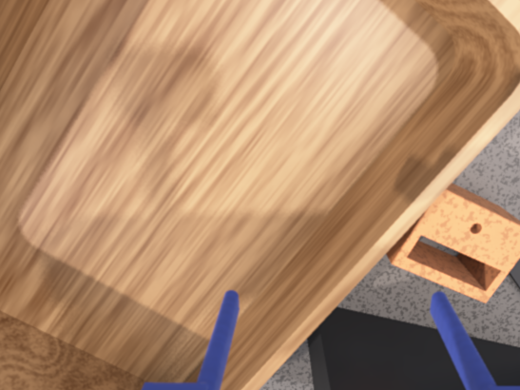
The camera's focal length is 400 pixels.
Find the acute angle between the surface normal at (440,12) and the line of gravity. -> roughly 90°
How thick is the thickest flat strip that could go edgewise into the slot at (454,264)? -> roughly 15 mm
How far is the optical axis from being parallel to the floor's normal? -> roughly 22°
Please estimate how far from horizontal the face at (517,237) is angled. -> roughly 0°
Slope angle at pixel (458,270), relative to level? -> roughly 90°
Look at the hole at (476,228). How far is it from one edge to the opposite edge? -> roughly 6 mm
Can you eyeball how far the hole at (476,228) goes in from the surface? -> roughly 7 mm
